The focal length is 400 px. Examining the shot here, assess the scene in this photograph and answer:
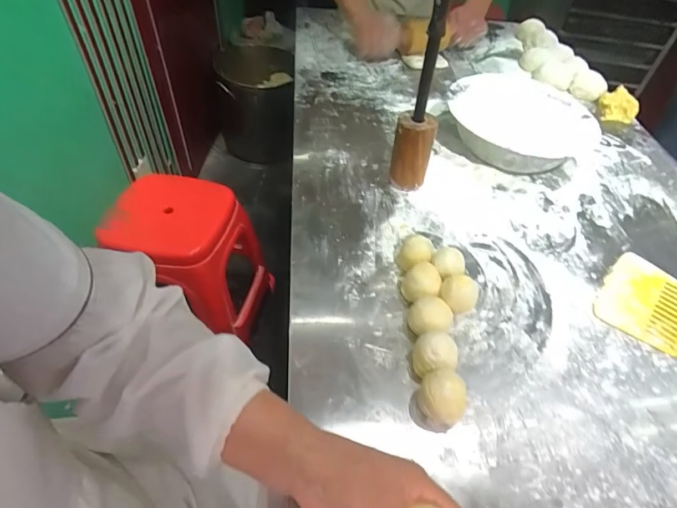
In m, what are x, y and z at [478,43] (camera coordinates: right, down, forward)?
(0.397, -0.596, 1.107)

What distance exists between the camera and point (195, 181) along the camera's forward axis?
113.0 cm

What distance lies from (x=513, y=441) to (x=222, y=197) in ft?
3.025

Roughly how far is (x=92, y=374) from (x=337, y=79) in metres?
0.886

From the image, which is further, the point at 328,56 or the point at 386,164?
the point at 328,56

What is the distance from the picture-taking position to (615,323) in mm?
521

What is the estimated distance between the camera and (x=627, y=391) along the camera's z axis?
1.511 feet

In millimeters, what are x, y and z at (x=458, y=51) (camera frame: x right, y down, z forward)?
(333, -558, 1081)

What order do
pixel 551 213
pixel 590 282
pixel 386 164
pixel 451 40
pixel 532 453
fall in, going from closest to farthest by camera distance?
pixel 532 453, pixel 590 282, pixel 551 213, pixel 386 164, pixel 451 40

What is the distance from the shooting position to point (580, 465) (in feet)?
1.332

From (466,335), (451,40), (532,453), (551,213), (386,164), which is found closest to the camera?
(532,453)

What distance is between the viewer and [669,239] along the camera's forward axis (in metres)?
0.639

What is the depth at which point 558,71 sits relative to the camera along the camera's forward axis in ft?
3.245

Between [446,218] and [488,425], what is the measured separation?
0.325m

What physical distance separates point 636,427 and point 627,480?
0.064m

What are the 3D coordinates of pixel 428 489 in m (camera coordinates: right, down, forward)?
(0.070, 0.181, 0.304)

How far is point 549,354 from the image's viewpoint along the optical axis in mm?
487

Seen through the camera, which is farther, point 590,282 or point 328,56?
point 328,56

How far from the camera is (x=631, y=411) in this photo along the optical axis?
445mm

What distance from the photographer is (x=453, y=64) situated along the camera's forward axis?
103.3 cm

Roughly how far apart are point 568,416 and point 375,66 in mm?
929

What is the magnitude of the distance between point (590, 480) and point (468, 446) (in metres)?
0.129

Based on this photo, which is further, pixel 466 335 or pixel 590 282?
pixel 590 282
